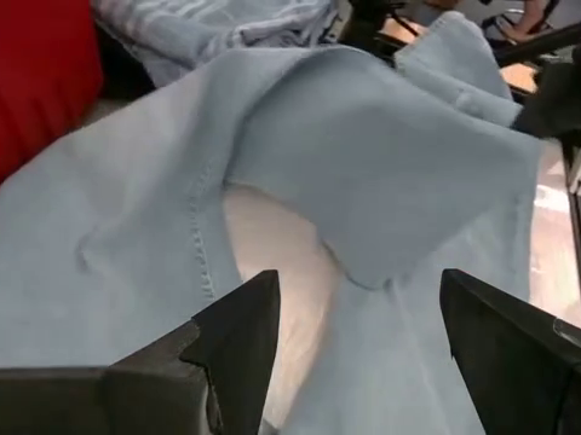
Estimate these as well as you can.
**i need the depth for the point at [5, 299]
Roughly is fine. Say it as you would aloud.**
Thirty-one centimetres

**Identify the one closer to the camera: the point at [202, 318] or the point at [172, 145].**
The point at [202, 318]

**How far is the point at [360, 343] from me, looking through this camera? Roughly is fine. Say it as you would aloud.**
Thirty-six centimetres

